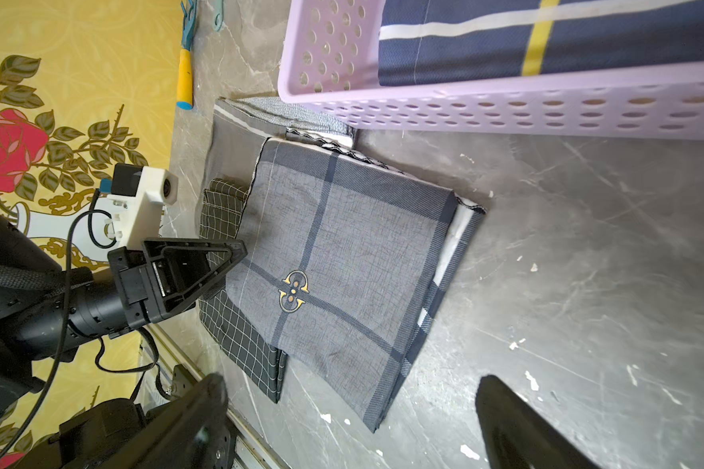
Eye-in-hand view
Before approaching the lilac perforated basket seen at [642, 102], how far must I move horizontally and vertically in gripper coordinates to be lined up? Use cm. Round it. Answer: It's 12 centimetres right and 8 centimetres up in the gripper's frame.
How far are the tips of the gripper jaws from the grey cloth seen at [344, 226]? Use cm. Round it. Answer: My estimate: 16 centimetres.
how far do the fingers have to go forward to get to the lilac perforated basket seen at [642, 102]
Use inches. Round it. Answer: I'd say 2 inches.
